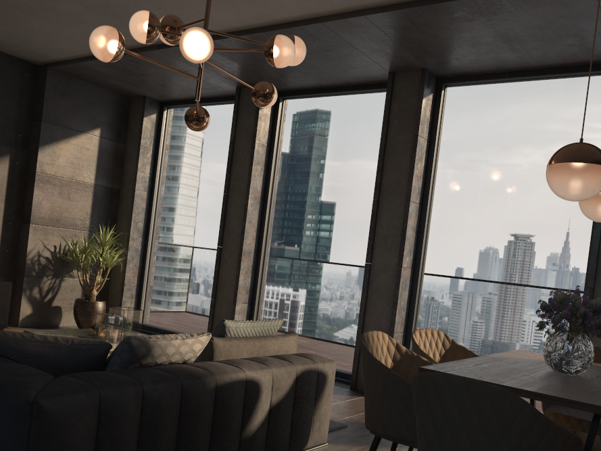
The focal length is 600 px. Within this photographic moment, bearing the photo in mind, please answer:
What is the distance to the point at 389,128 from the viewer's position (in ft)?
18.7

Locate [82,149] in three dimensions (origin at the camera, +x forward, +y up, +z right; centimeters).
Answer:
(740, 93, -267)

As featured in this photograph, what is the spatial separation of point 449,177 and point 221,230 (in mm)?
2593

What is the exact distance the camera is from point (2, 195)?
268 inches

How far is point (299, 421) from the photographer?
10.4 ft

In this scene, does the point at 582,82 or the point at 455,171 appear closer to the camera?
the point at 582,82

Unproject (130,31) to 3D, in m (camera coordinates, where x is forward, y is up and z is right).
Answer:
(3.67, 1.16, -1.02)

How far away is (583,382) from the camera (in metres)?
2.49

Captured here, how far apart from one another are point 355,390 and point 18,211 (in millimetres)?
4418

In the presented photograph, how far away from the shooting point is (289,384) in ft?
10.1

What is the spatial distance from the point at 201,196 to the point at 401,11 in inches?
147

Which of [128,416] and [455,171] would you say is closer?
[128,416]

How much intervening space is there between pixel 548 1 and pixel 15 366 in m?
3.79

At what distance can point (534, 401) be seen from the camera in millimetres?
3217

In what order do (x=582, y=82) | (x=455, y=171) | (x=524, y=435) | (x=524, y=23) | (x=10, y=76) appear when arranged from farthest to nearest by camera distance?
(x=10, y=76) > (x=455, y=171) > (x=582, y=82) > (x=524, y=23) > (x=524, y=435)

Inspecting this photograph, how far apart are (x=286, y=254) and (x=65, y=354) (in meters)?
4.17

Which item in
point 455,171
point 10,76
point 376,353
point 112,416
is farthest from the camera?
point 10,76

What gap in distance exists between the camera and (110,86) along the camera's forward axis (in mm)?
7469

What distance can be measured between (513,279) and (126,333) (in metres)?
3.29

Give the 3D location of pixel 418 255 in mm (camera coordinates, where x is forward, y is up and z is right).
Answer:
(5603, -287, 1108)

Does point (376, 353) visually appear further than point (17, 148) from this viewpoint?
No

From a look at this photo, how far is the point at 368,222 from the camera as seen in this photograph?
600 centimetres

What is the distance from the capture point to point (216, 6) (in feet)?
15.9
